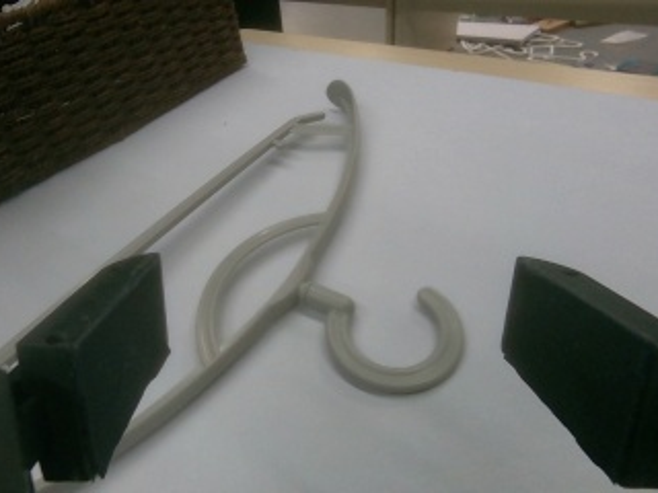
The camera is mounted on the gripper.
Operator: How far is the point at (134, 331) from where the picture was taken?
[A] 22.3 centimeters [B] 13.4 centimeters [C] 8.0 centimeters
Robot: [C] 8.0 centimeters
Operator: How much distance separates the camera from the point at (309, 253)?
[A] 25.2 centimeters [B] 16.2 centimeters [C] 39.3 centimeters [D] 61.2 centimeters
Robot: [A] 25.2 centimeters
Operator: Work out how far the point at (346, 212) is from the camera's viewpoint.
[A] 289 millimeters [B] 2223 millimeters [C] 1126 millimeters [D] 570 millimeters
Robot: [A] 289 millimeters
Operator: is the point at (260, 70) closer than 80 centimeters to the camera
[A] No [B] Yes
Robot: [B] Yes
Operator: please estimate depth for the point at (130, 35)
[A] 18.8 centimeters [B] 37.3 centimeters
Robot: [B] 37.3 centimeters
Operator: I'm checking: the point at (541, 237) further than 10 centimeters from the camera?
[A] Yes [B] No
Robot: [A] Yes
